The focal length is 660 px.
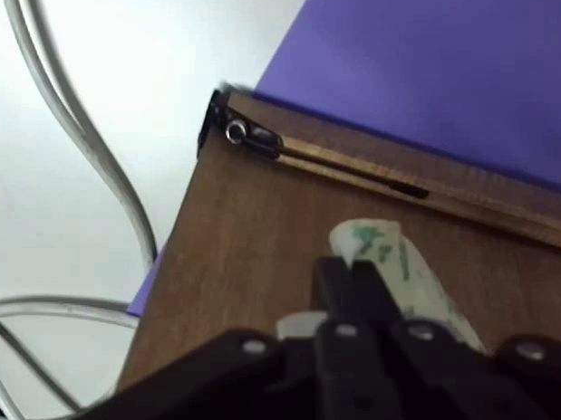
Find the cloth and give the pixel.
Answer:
(370, 239)

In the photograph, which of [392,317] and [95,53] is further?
[95,53]

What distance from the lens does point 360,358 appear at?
0.389ft

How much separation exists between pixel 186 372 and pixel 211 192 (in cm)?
22.1

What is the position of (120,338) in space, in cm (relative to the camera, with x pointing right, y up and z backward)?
(-10.8, -8.7, -43.9)

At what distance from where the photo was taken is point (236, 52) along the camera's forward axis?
38.1 cm

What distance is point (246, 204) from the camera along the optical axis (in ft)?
1.08

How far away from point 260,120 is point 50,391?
251 millimetres

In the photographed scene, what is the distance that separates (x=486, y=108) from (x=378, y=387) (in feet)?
1.05

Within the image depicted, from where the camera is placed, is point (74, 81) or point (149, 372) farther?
point (74, 81)

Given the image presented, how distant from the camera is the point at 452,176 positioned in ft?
1.21

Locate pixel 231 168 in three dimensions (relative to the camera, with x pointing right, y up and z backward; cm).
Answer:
(-2.6, 2.1, -34.6)

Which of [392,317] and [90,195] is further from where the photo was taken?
[90,195]

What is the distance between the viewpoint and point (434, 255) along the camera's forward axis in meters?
0.34

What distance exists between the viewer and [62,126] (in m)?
0.39

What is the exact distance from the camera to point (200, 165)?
34.0cm

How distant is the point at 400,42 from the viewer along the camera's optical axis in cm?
38.0

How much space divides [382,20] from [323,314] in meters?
0.27
